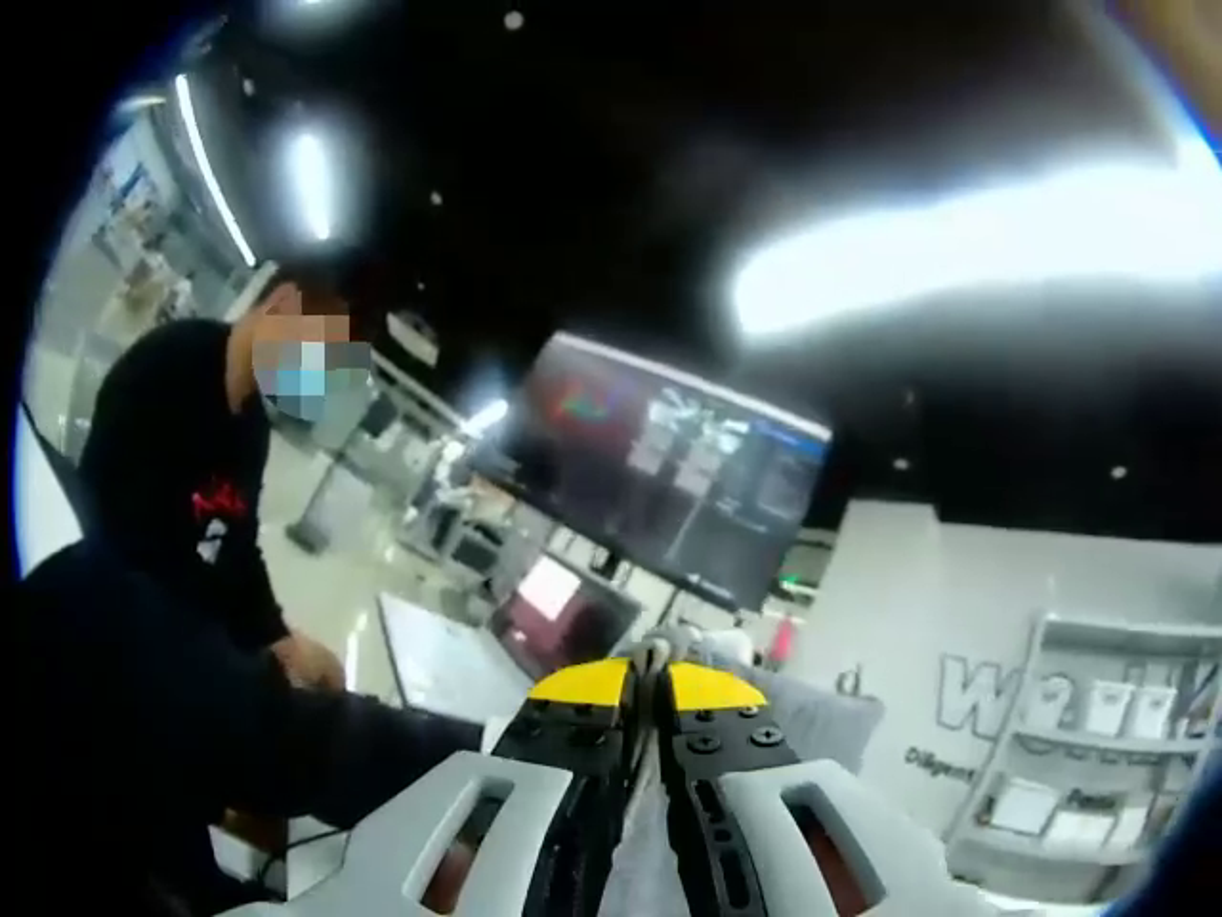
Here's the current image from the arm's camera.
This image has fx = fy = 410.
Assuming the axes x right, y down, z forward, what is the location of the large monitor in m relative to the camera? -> 0.049, 0.020, 0.672
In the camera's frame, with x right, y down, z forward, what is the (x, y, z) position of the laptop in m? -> -0.175, 0.239, 0.724
